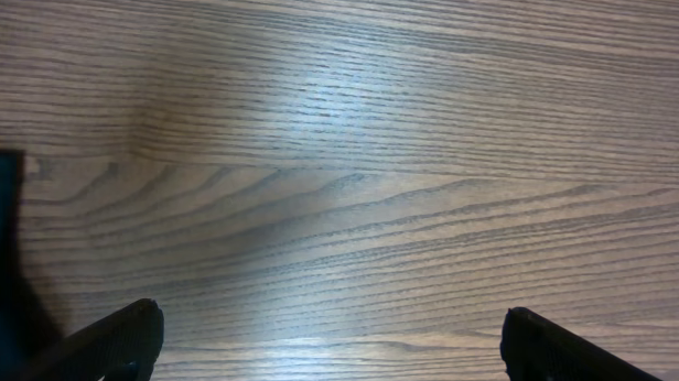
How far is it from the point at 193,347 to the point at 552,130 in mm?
290

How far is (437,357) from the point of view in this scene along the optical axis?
0.907 ft

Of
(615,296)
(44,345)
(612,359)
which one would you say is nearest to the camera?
(612,359)

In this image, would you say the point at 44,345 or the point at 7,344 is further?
the point at 44,345

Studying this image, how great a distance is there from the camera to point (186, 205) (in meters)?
0.21

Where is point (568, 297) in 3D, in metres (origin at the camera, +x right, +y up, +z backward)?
(0.187, -0.088, -0.291)

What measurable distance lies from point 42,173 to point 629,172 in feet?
1.31

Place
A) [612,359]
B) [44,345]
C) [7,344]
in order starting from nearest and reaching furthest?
[612,359] → [7,344] → [44,345]

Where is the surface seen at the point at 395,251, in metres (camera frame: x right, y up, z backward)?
(0.039, -0.043, -0.250)

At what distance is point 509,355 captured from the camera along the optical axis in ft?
0.30

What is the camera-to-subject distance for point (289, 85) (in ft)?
0.70

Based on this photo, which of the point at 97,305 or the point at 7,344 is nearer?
the point at 7,344

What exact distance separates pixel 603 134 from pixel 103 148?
336mm

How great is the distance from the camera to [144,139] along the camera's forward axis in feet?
0.66

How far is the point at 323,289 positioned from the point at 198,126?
13.2 cm

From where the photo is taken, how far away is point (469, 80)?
0.770 ft

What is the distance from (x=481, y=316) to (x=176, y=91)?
265 mm

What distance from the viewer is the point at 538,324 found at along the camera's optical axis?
81 mm

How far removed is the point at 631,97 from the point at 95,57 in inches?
13.87

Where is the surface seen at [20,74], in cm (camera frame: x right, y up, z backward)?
(-16.7, 6.1, -18.4)

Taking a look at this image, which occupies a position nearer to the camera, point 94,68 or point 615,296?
point 94,68

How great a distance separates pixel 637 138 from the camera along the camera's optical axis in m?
0.27

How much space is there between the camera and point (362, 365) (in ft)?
0.87
